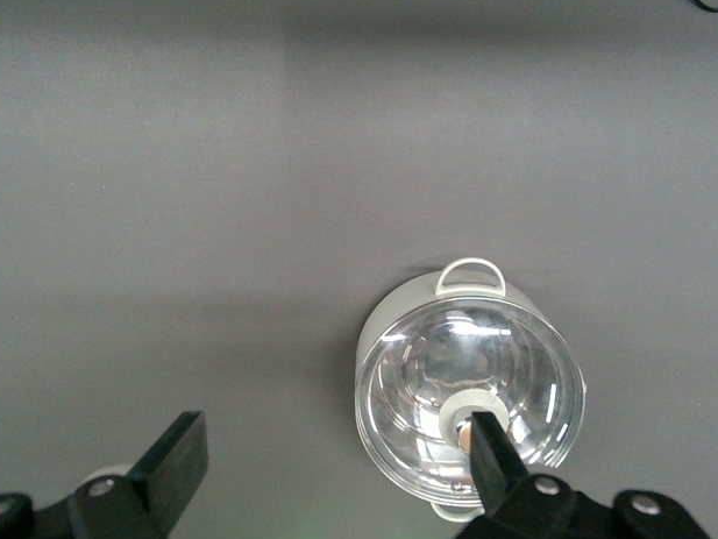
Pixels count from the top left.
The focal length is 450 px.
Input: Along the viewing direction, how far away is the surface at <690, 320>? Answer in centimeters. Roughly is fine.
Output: 58 centimeters
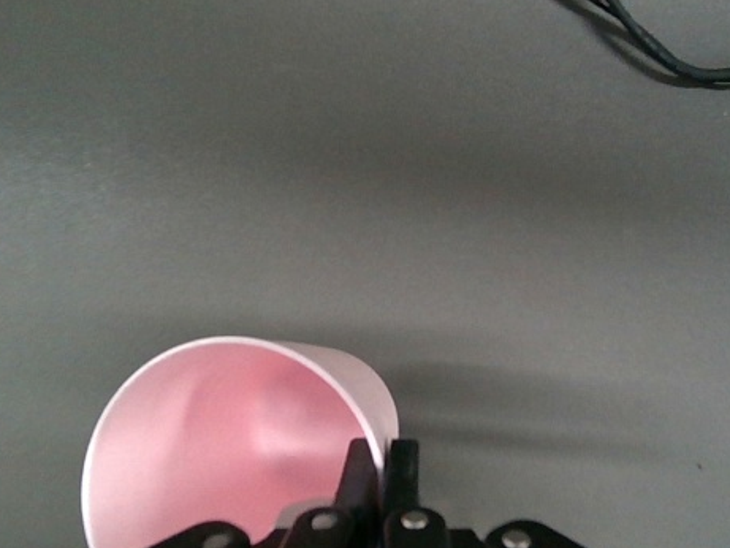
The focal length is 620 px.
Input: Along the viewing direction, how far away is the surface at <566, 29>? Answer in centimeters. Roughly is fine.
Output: 26 centimeters
